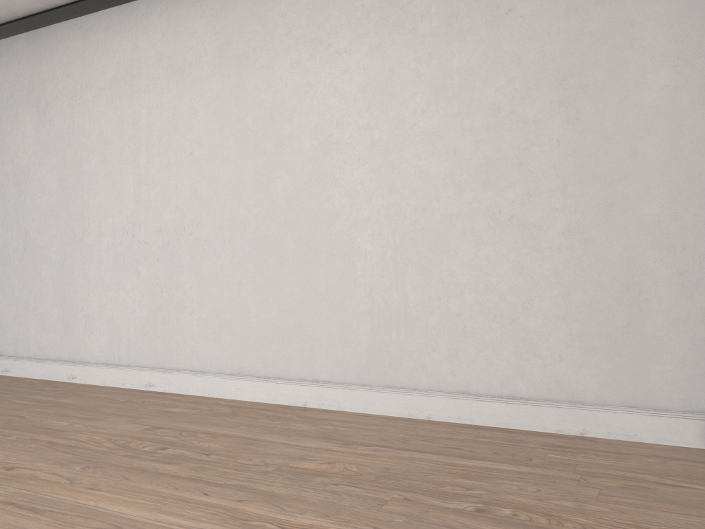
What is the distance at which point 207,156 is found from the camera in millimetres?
3595

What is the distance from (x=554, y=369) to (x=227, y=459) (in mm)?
1449

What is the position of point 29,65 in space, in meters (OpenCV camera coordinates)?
(-2.29, -1.45, 4.33)

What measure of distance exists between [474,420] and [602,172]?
4.08 ft

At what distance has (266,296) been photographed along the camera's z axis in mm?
3399

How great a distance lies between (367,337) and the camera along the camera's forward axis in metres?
3.12

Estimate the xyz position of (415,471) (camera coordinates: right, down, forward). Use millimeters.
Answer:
(224, 717, 2173)

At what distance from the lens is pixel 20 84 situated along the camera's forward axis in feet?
14.3

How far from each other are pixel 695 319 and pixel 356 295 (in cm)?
152

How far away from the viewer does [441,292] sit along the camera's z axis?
9.65 feet

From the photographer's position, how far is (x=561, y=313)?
269 cm

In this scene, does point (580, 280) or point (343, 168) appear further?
point (343, 168)

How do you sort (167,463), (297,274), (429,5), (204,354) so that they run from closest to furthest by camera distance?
(167,463) → (429,5) → (297,274) → (204,354)

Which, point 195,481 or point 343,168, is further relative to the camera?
point 343,168

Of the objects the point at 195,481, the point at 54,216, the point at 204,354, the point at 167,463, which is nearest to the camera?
the point at 195,481

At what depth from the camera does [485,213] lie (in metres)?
2.85

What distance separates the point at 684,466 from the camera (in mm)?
2201

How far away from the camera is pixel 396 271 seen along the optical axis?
305cm

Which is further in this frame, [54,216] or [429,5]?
[54,216]

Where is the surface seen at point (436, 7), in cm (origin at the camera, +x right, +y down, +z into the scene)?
(41, -127, 296)

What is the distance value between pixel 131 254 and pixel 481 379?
233cm

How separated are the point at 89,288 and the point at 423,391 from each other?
2.39m

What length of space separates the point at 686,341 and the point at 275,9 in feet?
8.65
